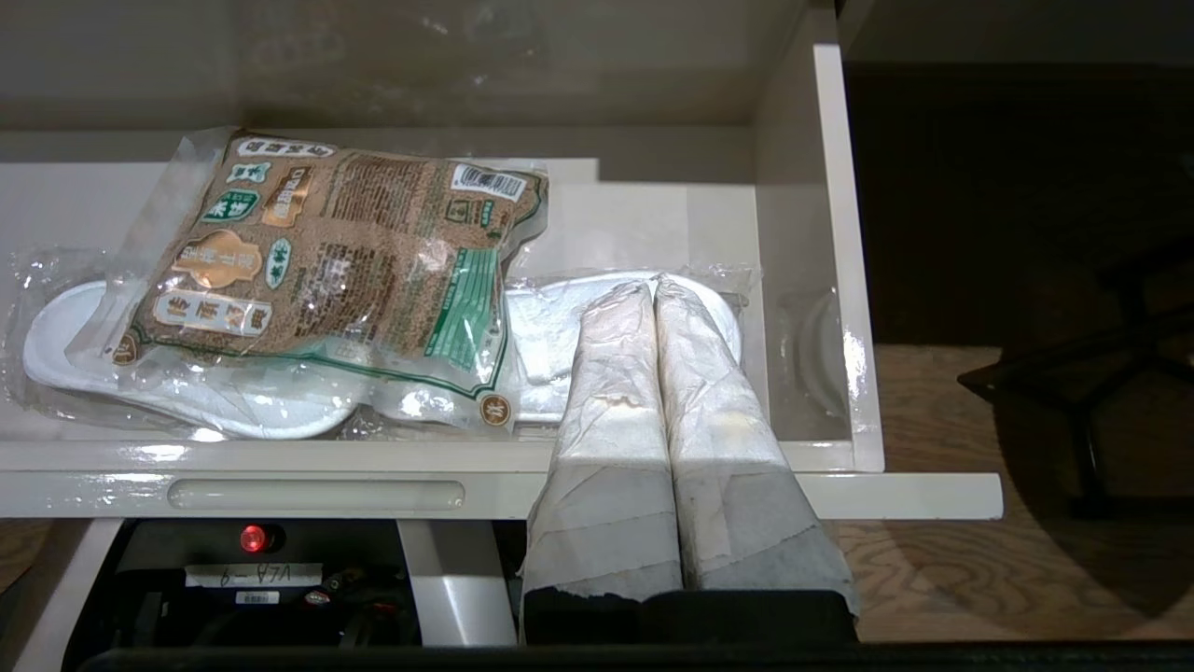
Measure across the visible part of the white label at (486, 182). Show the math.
True size ~ 5.2 cm
Edge pixels: (454, 176), (523, 189)
Size in the image = sqrt((523 - 454)**2 + (189 - 176)**2) = 70 px
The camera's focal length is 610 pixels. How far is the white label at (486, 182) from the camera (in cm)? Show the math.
Distance = focal length * true size / size in the image = 610 * 5.2 / 70 = 45.3 cm
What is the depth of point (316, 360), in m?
0.395
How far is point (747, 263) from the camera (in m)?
0.473
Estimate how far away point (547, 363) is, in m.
0.417
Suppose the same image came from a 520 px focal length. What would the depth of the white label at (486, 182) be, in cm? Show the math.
Distance = focal length * true size / size in the image = 520 * 5.2 / 70 = 38.6 cm
